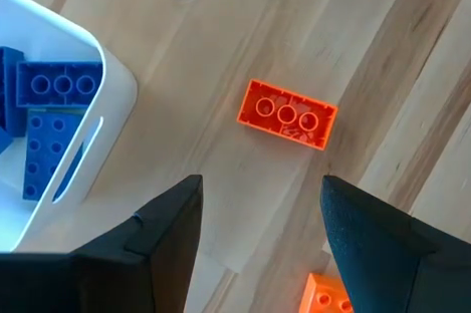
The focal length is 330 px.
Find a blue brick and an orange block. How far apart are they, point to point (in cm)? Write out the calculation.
Blue brick: at (55, 83), depth ≈ 22.6 cm
Orange block: at (278, 111), depth ≈ 22.8 cm
Difference in the image plane ≈ 15.7 cm
Depth difference = 22.8 − 22.6 = 0.2 cm
Distance = √(difference in the image plane² + depth difference²) = √(15.7² + 0.2²) = 15.7 cm
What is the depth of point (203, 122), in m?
0.25
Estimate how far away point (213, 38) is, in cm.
24.9
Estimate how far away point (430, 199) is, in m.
0.25
